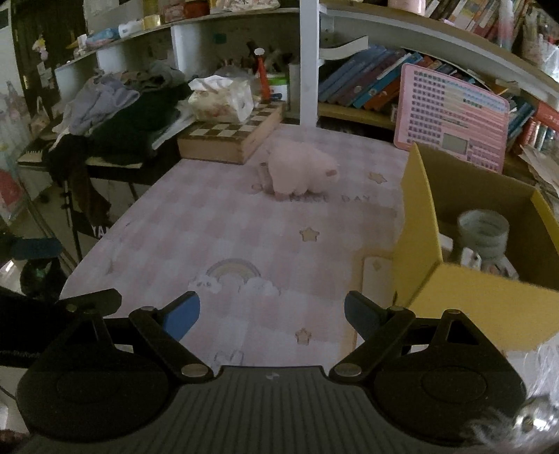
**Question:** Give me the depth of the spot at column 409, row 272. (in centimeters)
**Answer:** The depth is 22.1 cm.

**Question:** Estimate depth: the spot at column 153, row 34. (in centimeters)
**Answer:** Estimated at 76.9 cm.

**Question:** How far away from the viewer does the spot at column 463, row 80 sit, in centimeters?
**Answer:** About 41.7 cm.

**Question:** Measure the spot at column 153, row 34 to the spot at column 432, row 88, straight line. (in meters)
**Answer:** ~1.041 m

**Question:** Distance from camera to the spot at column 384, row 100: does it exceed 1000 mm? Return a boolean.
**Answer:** False

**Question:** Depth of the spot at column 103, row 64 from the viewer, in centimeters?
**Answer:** Approximately 69.2 cm.

